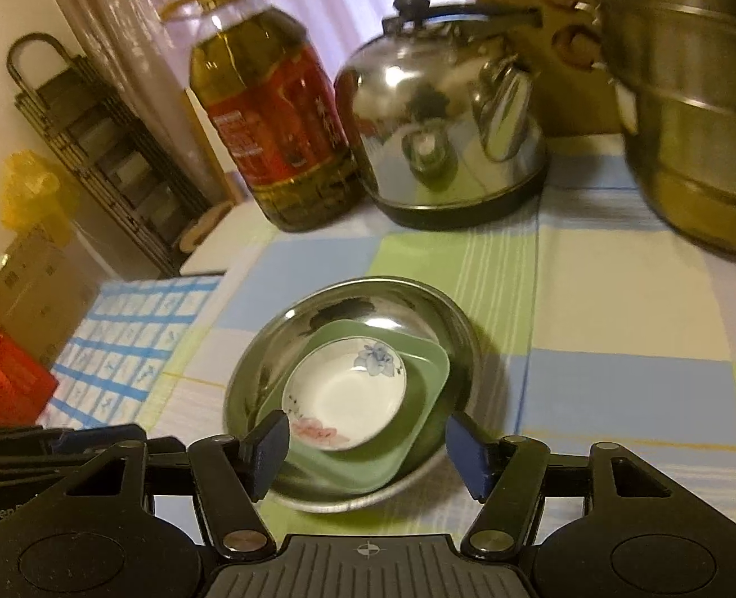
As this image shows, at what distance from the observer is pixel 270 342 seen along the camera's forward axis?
1.228 feet

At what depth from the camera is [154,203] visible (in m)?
2.002

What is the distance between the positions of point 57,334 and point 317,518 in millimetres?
1459

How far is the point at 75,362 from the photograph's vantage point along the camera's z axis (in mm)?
1152

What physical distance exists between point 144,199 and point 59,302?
0.874 m

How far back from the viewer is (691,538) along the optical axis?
0.045 metres

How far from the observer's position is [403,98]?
37.9 cm

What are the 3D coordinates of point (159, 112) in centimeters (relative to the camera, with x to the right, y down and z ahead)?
(-103.5, -94.2, 177.3)

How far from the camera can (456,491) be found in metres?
0.257

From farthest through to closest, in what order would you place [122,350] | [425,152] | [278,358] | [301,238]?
[122,350], [301,238], [425,152], [278,358]

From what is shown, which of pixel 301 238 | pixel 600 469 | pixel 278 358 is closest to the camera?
pixel 600 469

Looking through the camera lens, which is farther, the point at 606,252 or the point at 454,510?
the point at 606,252

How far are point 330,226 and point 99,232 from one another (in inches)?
66.47

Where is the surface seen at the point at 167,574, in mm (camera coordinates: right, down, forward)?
(-28, 37, 44)

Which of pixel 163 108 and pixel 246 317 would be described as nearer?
pixel 246 317

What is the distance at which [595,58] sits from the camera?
0.320 m

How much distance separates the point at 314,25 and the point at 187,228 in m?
1.306

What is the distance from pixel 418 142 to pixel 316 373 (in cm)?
24.4

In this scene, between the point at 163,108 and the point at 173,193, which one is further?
the point at 173,193

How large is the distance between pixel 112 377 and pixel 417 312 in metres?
1.006

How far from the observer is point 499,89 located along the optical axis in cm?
29.9

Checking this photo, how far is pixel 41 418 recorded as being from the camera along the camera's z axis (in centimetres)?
101.6

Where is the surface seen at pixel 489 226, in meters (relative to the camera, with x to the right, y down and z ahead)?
(0.128, -0.077, 0.428)
